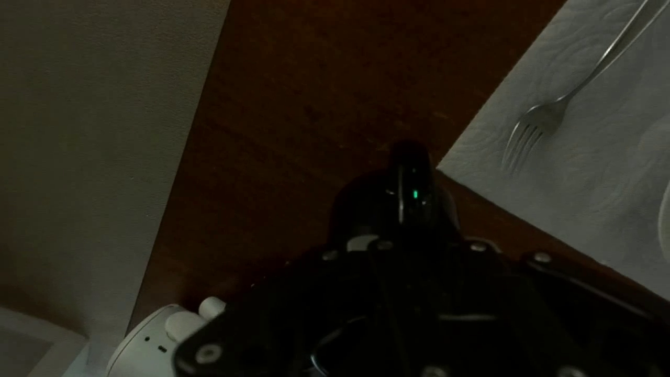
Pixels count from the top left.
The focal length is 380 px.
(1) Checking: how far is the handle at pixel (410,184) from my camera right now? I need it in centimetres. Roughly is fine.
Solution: 17 centimetres
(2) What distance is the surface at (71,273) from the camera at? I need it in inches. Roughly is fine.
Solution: 65 inches
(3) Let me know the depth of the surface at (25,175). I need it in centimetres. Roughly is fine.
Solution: 138 centimetres
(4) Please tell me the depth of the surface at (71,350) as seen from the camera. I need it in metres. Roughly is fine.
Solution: 1.84 metres
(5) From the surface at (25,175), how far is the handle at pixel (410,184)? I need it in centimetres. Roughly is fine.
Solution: 167 centimetres
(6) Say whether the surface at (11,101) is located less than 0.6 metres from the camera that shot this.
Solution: no
